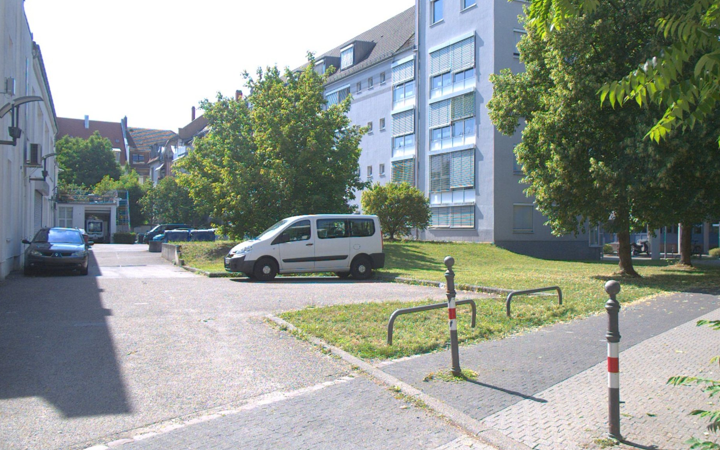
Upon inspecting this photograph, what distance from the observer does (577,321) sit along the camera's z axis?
9.72 metres

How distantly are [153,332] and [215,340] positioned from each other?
1105 mm

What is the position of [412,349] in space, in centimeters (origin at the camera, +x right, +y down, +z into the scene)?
(60, 134, 712)

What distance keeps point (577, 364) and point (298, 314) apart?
4504mm

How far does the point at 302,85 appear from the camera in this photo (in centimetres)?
2894

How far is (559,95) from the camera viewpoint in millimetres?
17865

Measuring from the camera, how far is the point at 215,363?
6681 millimetres

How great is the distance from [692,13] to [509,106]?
1627 centimetres

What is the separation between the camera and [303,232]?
66.0ft

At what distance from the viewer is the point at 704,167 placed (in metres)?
16.7

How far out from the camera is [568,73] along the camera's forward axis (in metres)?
17.6

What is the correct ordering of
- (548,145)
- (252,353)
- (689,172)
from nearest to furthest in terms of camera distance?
1. (252,353)
2. (689,172)
3. (548,145)

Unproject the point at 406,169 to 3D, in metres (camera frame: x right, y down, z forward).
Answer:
(3.07, -3.52, 41.64)

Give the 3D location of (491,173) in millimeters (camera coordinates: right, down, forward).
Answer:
(7183, -2648, 34216)

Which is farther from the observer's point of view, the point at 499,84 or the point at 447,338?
the point at 499,84

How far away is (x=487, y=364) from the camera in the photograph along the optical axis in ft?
21.3

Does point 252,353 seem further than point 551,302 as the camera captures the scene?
No

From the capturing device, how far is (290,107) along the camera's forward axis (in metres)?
26.5

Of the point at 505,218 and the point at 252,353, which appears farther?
the point at 505,218

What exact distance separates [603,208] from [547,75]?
180 inches

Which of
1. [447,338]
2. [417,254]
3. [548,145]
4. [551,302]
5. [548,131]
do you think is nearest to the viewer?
[447,338]

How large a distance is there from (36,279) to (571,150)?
15.6 metres

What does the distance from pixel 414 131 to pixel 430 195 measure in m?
4.39
